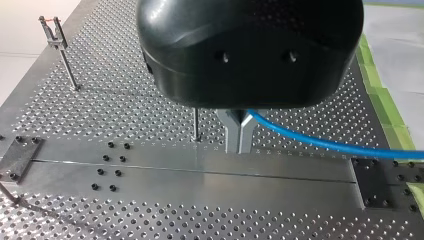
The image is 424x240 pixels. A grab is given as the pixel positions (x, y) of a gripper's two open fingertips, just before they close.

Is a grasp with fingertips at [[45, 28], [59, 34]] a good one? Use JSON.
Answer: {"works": false, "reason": "too_narrow"}

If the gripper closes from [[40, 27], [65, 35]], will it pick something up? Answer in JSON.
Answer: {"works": true}

